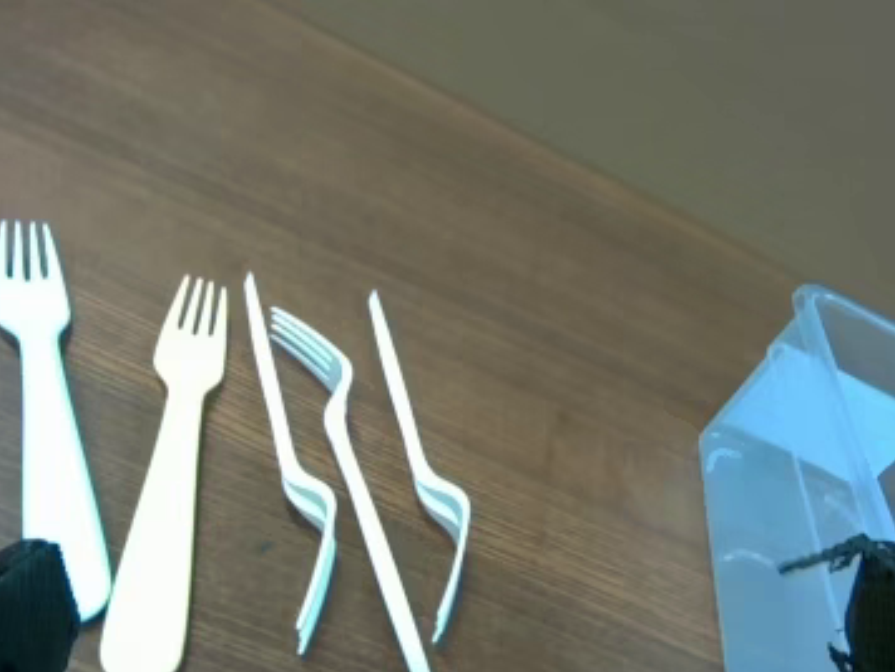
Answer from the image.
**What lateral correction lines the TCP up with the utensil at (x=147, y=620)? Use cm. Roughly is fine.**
left: 9 cm

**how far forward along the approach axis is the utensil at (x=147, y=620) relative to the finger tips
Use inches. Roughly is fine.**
4 in

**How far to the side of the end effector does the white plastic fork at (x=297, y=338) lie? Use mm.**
left: 71 mm

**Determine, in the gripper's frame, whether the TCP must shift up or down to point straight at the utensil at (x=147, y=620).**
down

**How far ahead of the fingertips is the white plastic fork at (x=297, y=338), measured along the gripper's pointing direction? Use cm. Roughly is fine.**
23 cm

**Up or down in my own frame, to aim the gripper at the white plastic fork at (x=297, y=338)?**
down

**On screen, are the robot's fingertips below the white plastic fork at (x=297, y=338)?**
yes

